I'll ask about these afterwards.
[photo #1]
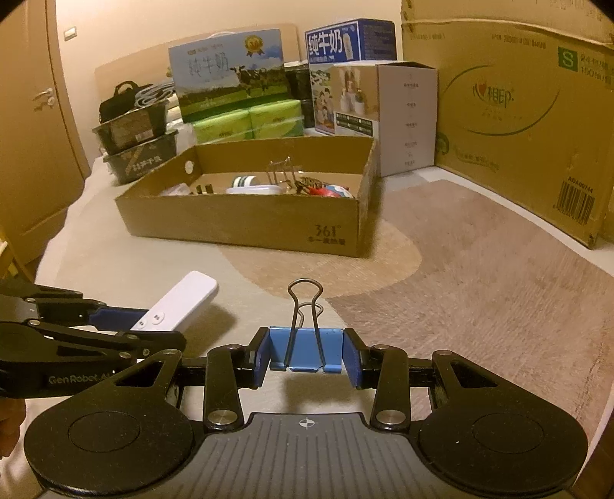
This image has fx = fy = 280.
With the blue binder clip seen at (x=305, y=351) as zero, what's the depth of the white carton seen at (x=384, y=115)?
239 mm
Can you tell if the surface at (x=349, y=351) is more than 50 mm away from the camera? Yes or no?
yes
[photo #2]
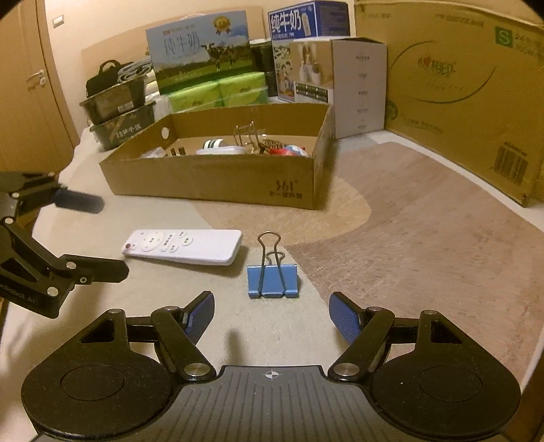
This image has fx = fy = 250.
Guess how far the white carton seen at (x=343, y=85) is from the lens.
360 mm
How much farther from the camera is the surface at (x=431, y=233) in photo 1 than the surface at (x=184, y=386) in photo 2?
256 mm
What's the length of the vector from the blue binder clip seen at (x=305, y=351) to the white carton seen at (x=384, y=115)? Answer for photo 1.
373 mm
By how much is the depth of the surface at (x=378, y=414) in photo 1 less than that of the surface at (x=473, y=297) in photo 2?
112 mm
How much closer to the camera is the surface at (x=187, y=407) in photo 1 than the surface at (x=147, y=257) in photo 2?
78 mm
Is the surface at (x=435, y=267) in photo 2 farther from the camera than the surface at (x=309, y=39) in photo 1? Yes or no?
no
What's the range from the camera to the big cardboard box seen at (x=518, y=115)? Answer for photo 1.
276 mm
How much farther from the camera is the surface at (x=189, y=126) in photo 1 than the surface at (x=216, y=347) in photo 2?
384 mm
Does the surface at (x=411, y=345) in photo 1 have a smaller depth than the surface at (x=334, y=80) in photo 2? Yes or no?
yes
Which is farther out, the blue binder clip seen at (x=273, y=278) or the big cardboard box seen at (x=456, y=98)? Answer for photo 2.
the big cardboard box
